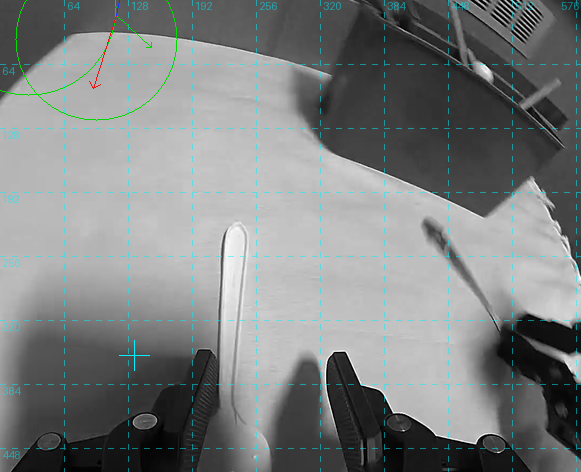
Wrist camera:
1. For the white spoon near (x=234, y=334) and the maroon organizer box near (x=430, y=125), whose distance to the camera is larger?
the maroon organizer box
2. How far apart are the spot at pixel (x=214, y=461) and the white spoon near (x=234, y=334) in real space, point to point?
roughly 5.3cm
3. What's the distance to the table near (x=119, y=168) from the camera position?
Approximately 16.0cm.
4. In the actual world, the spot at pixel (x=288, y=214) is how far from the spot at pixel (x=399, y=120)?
Around 10.3cm, point to point.
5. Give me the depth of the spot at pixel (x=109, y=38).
Estimated at 24.4cm.
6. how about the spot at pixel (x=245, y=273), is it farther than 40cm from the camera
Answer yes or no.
No.
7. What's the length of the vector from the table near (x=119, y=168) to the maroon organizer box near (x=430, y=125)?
It comes to 19.6cm.
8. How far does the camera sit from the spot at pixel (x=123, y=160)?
It's about 16.4cm away.
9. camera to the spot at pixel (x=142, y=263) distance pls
Approximately 13.5cm.
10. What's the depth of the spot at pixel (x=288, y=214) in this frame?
Roughly 18.0cm.
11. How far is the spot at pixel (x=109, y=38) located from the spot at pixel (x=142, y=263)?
Estimated: 25.8cm.
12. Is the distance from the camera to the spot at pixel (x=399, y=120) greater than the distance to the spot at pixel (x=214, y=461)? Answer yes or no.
Yes.
